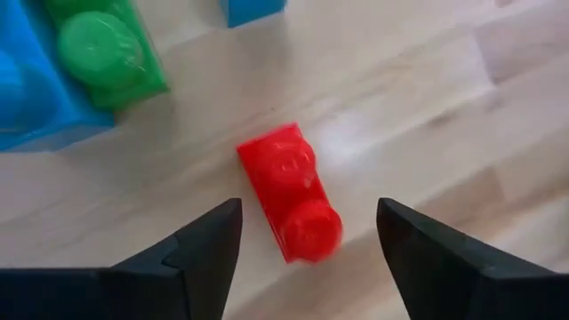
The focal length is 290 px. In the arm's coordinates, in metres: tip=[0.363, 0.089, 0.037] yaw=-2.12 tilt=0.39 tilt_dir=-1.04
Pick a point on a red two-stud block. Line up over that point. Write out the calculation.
Red two-stud block: pixel (289, 192)
Spot straight below the gripper: (307, 209)
Gap right in the picture ≈ -0.006 m
Gap up in the picture ≈ 0.006 m
Picture right, in the arm's axes = (cos(yaw), sin(yaw)) = (cos(-2.12), sin(-2.12)) = (-0.522, -0.853)
Picture up, in the arm's axes = (-sin(yaw), cos(yaw)) = (0.853, -0.522)
Move = gap right × picture right + gap up × picture up = -0.006 × (-0.522, -0.853) + 0.006 × (0.853, -0.522) = (0.008, 0.002) m
Goal = tip + move = (0.363, 0.089) + (0.008, 0.002) = (0.371, 0.091) m
Distance to move = √(0.008² + 0.002²) = 0.008 m
Already lined up (within 0.02 m)? 0.008 < 0.02, so yes
